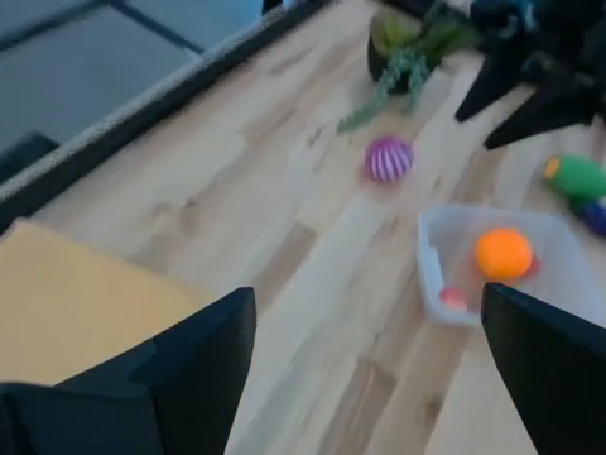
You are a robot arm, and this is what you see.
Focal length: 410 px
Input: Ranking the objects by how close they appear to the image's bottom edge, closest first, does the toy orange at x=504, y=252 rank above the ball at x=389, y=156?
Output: Yes.
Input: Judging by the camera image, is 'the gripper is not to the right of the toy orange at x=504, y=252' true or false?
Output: True.
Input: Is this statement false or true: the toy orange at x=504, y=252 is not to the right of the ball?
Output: False.
